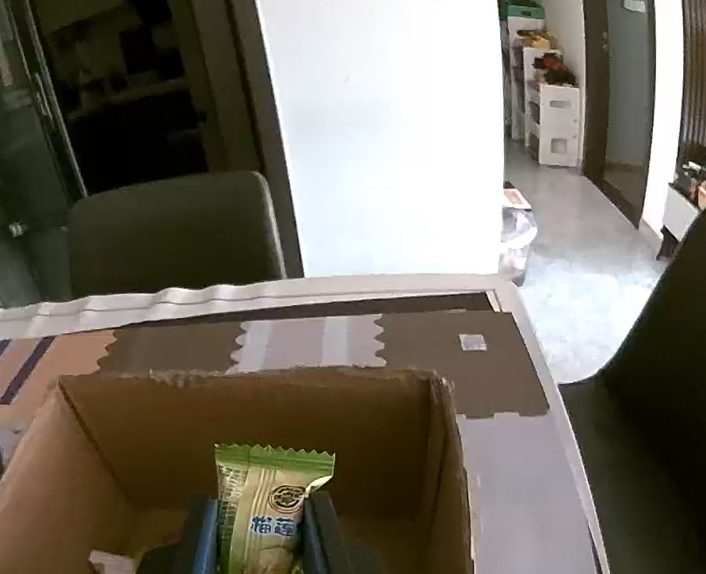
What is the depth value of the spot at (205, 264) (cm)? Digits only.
72.4
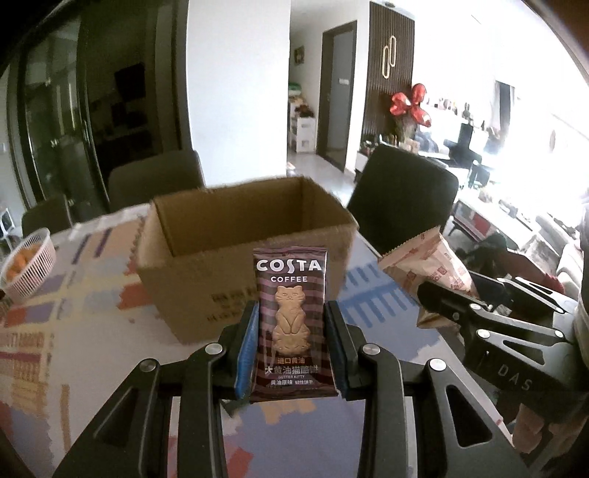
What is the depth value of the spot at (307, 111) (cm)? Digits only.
316.0
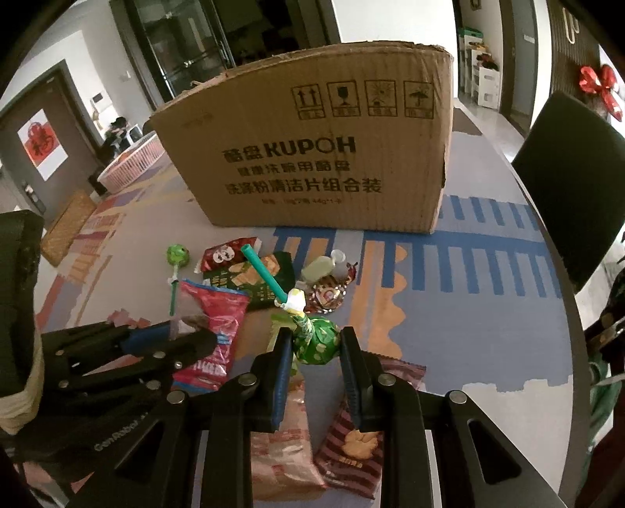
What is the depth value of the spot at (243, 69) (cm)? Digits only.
20.6
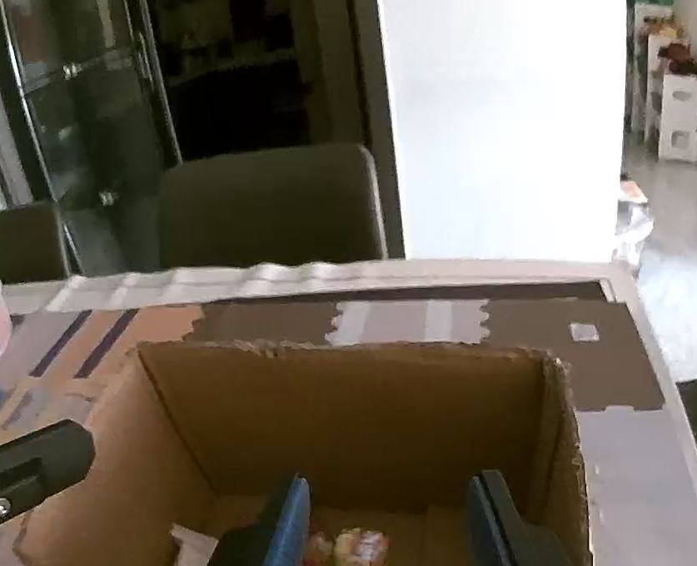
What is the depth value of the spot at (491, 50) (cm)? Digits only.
111.6
